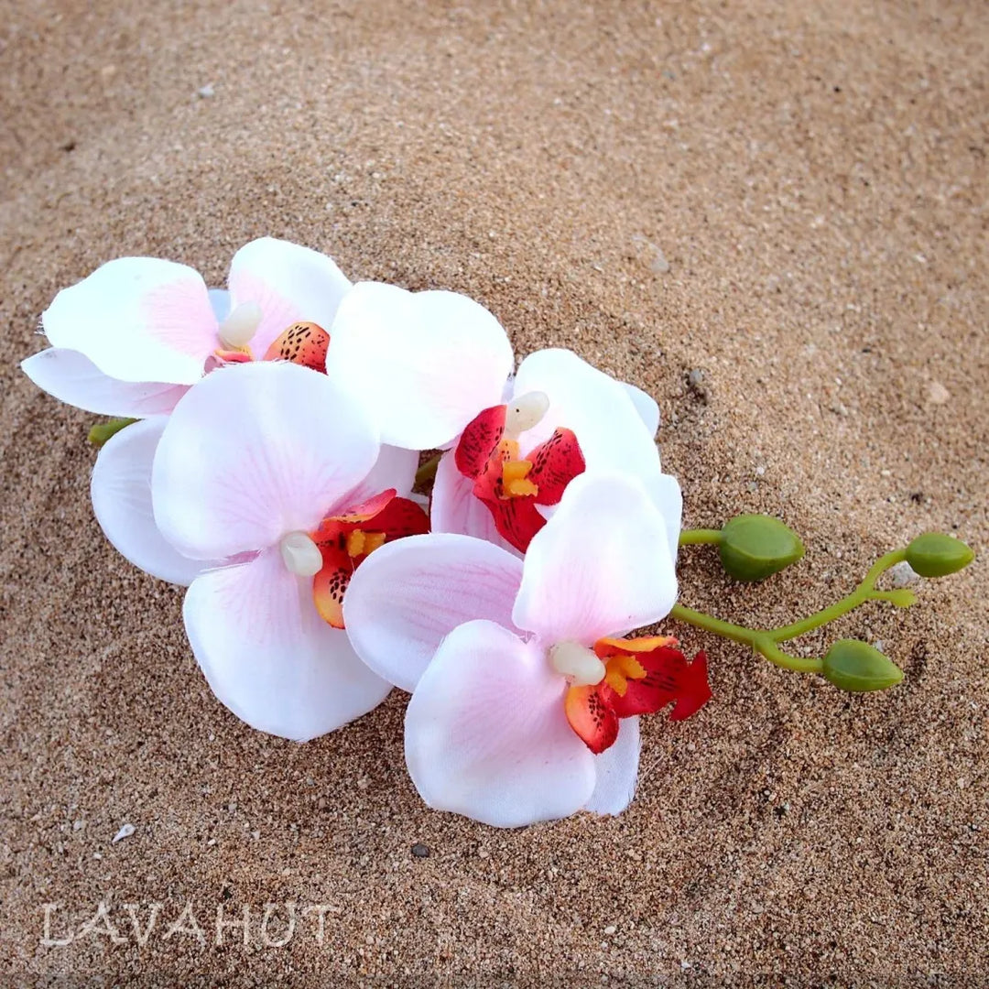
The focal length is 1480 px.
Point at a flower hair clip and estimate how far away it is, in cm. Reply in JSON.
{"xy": [417, 521], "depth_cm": 28.4}
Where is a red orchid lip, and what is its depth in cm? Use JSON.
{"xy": [516, 473], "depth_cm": 27.8}
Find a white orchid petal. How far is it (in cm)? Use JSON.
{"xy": [257, 458], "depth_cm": 27.2}
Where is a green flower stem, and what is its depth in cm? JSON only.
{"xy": [800, 626], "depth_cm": 30.9}
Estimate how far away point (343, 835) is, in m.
0.321
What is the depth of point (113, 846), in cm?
32.4
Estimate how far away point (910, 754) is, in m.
0.332
